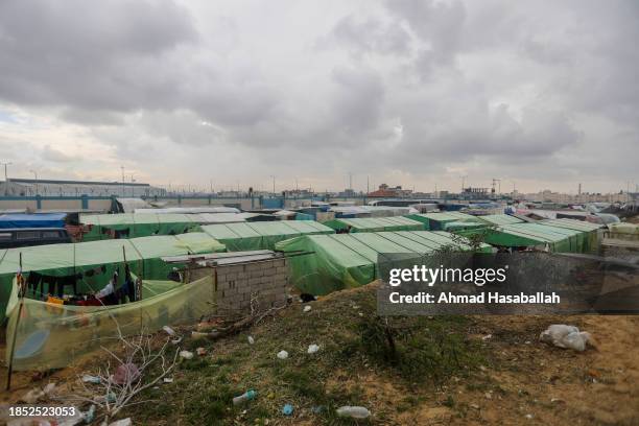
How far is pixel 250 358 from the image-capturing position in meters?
5.64

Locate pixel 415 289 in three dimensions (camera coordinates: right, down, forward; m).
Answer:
(2.64, 2.12, 9.13)

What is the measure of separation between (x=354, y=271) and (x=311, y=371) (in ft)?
15.5

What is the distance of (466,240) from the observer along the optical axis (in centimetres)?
1192

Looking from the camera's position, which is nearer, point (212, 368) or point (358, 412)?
point (358, 412)

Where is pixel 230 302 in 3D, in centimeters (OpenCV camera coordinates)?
(-211, 211, 780)

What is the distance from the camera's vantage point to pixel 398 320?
6.70 m

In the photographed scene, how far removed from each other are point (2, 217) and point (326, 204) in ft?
101

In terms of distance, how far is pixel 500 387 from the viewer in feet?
15.3

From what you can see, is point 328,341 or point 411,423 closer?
point 411,423

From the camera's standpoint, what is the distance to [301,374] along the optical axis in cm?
496

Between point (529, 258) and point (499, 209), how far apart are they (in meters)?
28.9

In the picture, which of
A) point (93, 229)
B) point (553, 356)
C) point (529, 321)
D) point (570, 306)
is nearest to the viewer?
point (553, 356)

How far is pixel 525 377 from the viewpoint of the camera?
4988mm

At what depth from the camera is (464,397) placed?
446 cm

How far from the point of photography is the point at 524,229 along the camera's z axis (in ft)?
53.1

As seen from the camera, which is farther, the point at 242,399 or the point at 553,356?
the point at 553,356

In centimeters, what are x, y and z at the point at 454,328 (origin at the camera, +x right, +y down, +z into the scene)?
(280, 239, 684)

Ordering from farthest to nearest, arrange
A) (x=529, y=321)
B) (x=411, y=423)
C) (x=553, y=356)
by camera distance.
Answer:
(x=529, y=321) → (x=553, y=356) → (x=411, y=423)

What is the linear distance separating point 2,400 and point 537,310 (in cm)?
1093

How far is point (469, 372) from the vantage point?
5.05 metres

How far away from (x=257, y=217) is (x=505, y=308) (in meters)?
16.1

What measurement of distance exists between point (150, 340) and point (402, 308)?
217 inches
